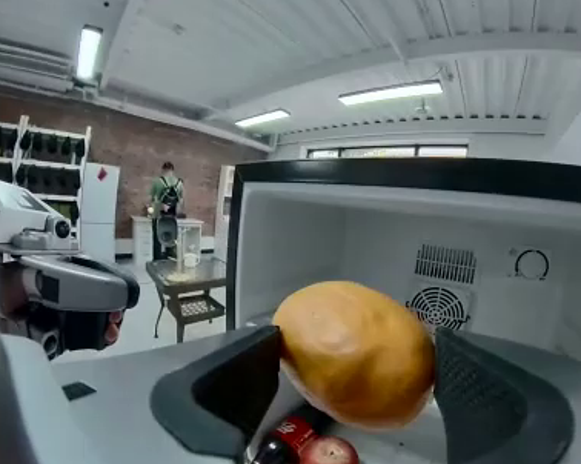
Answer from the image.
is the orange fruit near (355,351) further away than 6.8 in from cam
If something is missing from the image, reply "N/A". no
